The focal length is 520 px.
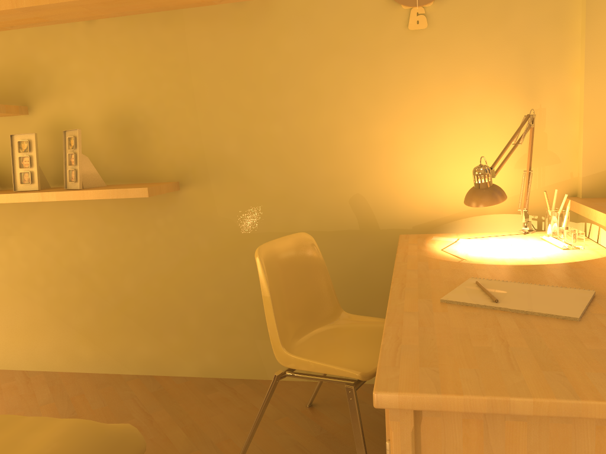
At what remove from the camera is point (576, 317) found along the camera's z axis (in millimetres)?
1085

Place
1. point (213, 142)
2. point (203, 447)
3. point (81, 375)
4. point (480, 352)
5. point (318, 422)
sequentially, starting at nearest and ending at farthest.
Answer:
point (480, 352)
point (203, 447)
point (318, 422)
point (213, 142)
point (81, 375)

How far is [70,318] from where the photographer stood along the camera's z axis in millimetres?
2709

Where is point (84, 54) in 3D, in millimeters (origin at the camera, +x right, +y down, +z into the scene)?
(-1021, -805, 2449)

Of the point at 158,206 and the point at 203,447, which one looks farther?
the point at 158,206

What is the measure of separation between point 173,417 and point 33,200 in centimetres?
112

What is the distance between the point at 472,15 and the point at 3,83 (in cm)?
220

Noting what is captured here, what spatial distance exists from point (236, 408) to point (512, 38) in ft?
6.25

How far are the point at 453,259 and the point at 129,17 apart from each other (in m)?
1.79

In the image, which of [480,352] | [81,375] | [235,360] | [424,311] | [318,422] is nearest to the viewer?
[480,352]

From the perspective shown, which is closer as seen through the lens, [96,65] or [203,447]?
[203,447]

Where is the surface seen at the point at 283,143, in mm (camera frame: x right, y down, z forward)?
(-85, -368, 2324)

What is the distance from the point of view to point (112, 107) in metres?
2.47

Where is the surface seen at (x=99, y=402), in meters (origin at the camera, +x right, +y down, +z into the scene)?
(-0.93, 0.81, 2.40)

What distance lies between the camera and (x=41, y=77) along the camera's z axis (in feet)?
8.25

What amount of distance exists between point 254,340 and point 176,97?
1.19 meters

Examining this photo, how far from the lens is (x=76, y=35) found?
244 centimetres

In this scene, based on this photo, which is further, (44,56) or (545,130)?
(44,56)

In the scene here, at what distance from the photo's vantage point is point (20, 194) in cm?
230

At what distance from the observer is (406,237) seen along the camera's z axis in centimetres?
211

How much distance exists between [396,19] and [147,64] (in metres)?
1.13

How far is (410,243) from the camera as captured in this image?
1.98m

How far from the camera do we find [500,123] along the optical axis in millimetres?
2125
